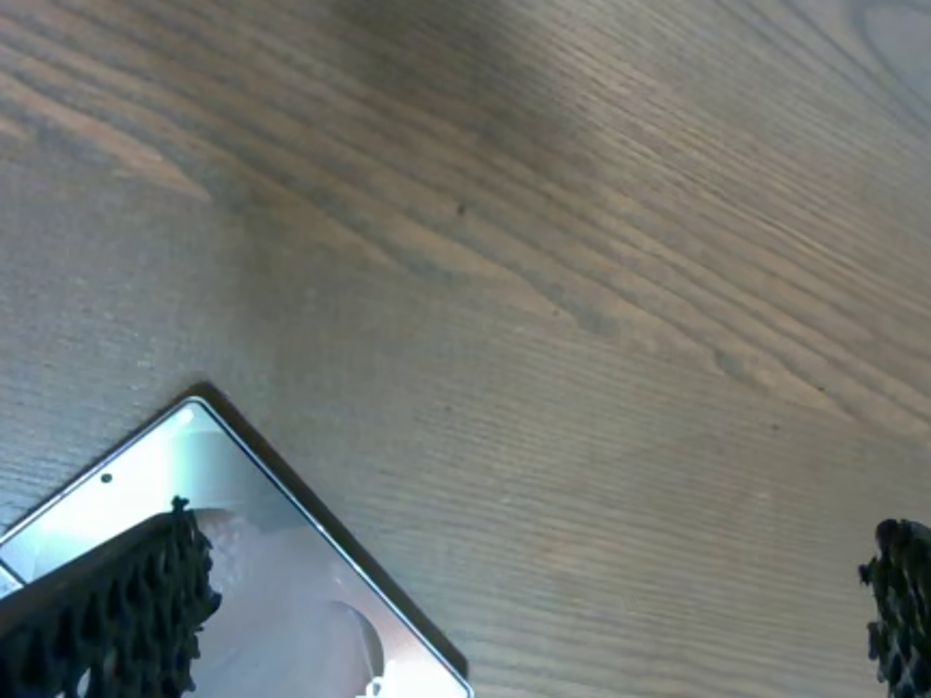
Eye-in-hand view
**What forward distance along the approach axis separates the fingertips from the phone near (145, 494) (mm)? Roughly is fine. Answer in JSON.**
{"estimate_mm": 116}

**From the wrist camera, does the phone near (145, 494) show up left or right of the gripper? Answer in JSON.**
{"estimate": "left"}

